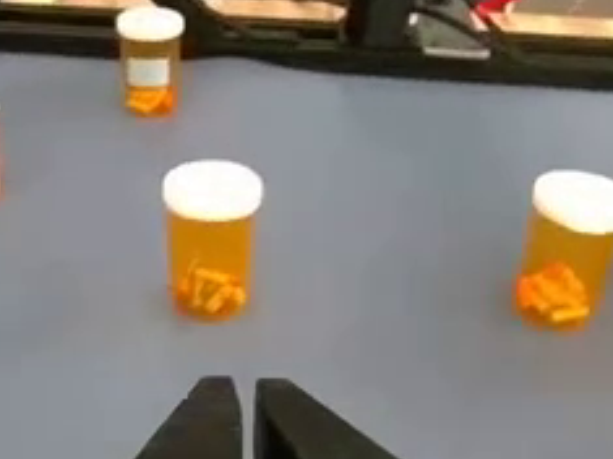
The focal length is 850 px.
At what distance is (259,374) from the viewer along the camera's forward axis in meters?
0.379

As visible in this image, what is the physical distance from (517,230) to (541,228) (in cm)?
9.7

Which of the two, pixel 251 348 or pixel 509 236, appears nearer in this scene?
pixel 251 348

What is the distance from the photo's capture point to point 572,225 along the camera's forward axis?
397mm

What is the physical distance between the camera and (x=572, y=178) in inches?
16.61

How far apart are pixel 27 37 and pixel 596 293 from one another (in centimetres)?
48.6

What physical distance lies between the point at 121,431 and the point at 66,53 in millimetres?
433

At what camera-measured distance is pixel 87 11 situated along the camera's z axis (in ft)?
2.376

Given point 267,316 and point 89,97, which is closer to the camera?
point 267,316

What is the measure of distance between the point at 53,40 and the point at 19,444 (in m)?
0.443

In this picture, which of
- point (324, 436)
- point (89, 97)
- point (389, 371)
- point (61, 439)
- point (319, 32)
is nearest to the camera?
point (324, 436)

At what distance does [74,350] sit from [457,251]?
0.714 ft

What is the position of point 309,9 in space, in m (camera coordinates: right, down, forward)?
(-0.001, -0.193, 0.768)

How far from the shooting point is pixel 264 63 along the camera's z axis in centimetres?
69.9

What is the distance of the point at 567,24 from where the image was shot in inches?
30.72

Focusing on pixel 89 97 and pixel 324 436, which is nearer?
pixel 324 436

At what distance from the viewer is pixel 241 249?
1.294 ft

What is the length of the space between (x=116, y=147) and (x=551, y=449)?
1.085ft

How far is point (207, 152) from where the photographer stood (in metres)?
0.560

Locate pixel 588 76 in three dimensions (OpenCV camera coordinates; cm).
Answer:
(21.2, -11.6, 69.6)

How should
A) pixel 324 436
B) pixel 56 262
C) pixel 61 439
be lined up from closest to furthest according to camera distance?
pixel 324 436
pixel 61 439
pixel 56 262

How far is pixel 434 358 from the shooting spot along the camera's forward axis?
401mm

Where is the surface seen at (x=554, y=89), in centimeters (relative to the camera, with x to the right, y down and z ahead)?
(18.6, -10.6, 69.3)
